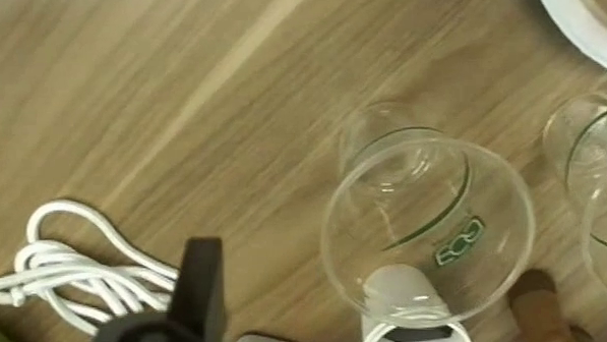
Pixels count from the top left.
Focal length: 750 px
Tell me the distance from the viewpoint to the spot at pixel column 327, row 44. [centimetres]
Roughly 40.3 centimetres from the viewpoint.
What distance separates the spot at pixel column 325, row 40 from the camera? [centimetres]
It's roughly 40.2 centimetres from the lens.
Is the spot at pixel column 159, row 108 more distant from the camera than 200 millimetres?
yes
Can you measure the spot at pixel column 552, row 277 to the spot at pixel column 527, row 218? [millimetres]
~161 millimetres
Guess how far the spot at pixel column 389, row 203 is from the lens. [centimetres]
It's 44.7 centimetres away.
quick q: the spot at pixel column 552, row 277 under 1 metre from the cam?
yes
